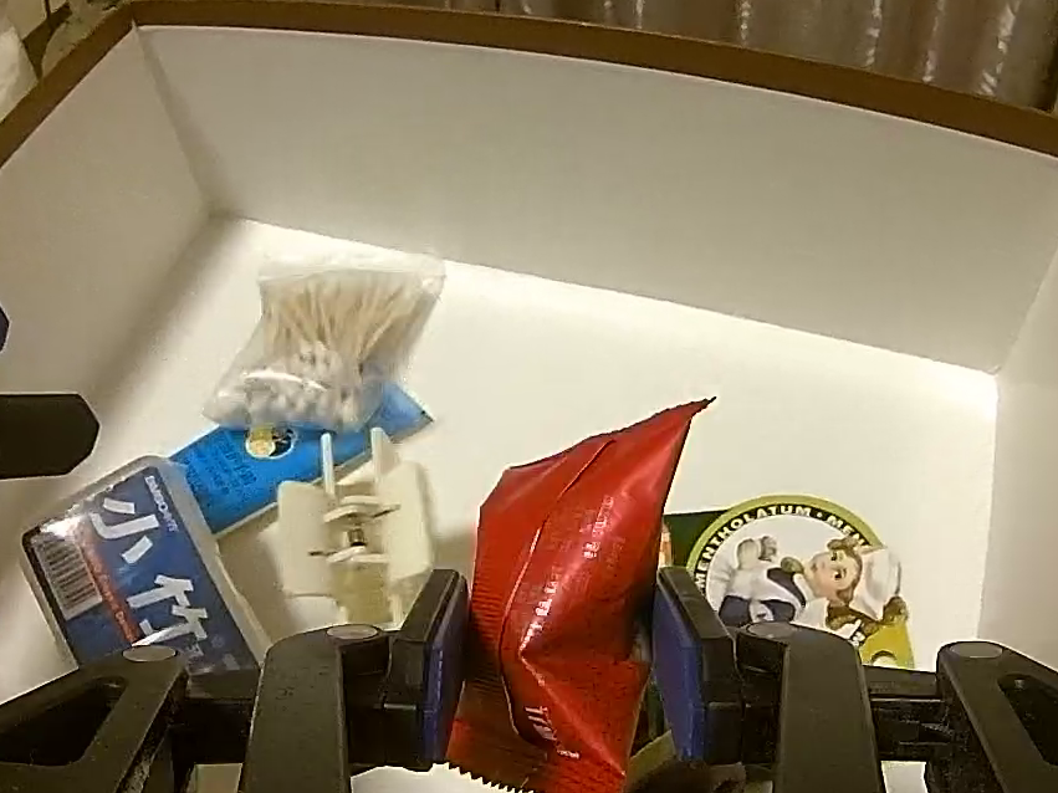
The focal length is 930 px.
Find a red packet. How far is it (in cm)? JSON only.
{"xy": [558, 671], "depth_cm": 12.4}
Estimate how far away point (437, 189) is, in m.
0.331
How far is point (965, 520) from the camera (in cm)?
28.1
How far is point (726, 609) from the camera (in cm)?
27.0
